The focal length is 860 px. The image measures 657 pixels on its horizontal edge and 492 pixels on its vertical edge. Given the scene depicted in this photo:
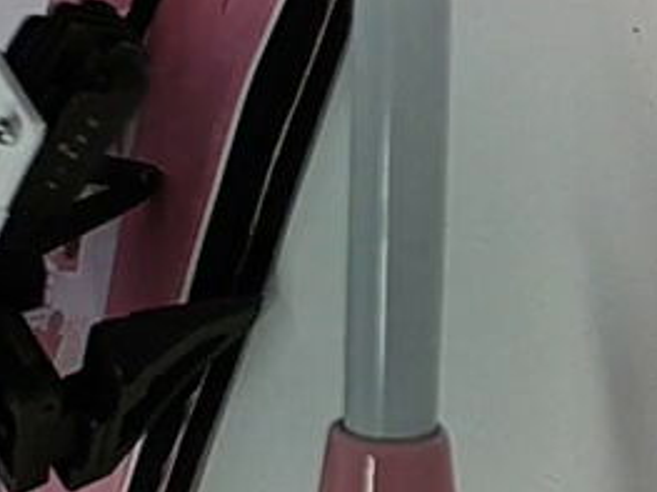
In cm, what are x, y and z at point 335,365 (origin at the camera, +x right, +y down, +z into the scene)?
(0.2, 4.0, 28.5)

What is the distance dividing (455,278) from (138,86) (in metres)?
0.113

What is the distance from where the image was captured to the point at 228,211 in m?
0.301

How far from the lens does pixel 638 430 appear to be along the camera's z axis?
216 millimetres

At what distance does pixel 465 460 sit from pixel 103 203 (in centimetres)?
16.3

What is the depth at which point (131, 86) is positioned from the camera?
0.205 meters

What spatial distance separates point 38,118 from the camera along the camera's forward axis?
0.197 m

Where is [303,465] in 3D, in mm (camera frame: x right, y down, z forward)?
(-9, 75, 287)

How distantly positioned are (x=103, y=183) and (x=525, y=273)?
0.157 meters

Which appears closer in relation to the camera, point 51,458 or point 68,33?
point 68,33

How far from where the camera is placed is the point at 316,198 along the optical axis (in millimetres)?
302

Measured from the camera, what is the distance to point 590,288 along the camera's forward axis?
0.761 feet

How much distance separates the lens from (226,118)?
30.3 centimetres

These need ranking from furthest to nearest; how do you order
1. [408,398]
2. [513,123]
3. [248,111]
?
[248,111] → [513,123] → [408,398]

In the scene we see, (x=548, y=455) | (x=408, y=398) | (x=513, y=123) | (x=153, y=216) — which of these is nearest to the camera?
(x=408, y=398)

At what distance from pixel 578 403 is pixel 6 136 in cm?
16.7

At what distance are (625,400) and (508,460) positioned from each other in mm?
40

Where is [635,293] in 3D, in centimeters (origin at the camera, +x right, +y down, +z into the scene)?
(8.3, 1.3, 22.3)

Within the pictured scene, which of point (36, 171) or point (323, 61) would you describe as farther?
point (323, 61)

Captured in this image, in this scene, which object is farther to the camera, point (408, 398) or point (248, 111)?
point (248, 111)

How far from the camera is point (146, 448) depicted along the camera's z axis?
0.307 metres

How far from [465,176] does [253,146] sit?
78 millimetres

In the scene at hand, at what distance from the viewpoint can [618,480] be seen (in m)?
0.217
